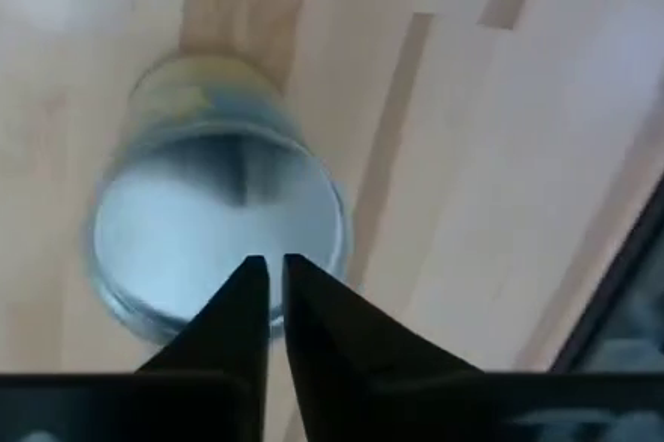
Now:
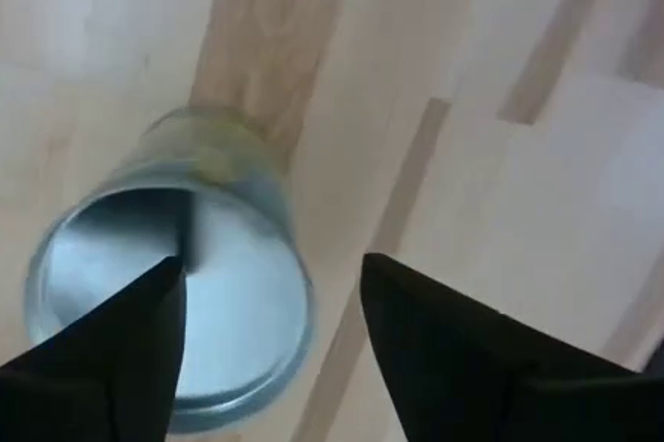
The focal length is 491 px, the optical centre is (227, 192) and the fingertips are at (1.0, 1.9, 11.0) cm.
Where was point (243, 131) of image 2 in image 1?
[238, 66]
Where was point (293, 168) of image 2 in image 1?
[289, 96]
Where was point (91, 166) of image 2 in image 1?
[96, 119]
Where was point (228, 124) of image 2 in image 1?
[222, 60]
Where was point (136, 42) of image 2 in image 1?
out of view
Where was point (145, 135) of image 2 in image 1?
[144, 80]
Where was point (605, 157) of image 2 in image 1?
[581, 53]
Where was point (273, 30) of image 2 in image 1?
out of view
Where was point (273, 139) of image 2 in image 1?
[268, 69]
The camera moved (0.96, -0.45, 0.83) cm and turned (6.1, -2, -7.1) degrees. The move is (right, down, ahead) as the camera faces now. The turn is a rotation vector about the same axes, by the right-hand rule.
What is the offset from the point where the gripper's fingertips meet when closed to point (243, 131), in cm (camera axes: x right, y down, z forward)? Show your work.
Same point in image 1: (238, 66)
Lens distortion: small
With the camera's turn undone = (238, 66) rotated by (-6.1, 2, 7.1) degrees = (267, 123)
Parallax in x = 267 - 243 = 24 px
Pixels from centre = 267 - 227 = 40 px
Depth = (focal length * move right - pixels from centre * move ahead) / parallax = (491 * 0.96 - 40 * 0.83) / 24 = (471.36 - 33.2) / 24 = 438.16 / 24 = 18.3 cm
Right of the camera = (x - centre x) * depth / focal length = (243 - 227) * 18.3 / 491 = 0.6 cm
Down from the camera = (y - centre y) * depth / focal length = (131 - 192) * 18.3 / 491 = -2.3 cm
From the fingertips = (right, down, depth) - fingertips = (0.6, -2.3, 18.3) - (1.0, 1.9, 11.0) = (-0.4, -4.2, 7.3) cm
Would the fingertips close on that exact spot? no
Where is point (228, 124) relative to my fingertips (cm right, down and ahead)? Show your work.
Same point in image 1: (222, 60)
Lens distortion: small
With the camera's turn undone = (222, 60) rotated by (-6.1, 2, 7.1) degrees = (252, 116)
Parallax in x = 252 - 228 = 24 px
Pixels from centre = 252 - 227 = 25 px
Depth = (focal length * move right - pixels from centre * move ahead) / parallax = (491 * 0.96 - 25 * 0.83) / 24 = (471.36 - 20.75) / 24 = 450.61 / 24 = 18.8 cm
Right of the camera = (x - centre x) * depth / focal length = (228 - 227) * 18.8 / 491 = 0.0 cm
Down from the camera = (y - centre y) * depth / focal length = (124 - 192) * 18.8 / 491 = -2.6 cm
From the fingertips = (right, down, depth) - fingertips = (0.0, -2.6, 18.8) - (1.0, 1.9, 11.0) = (-1.0, -4.5, 7.8) cm
Would the fingertips close on that exact spot? no
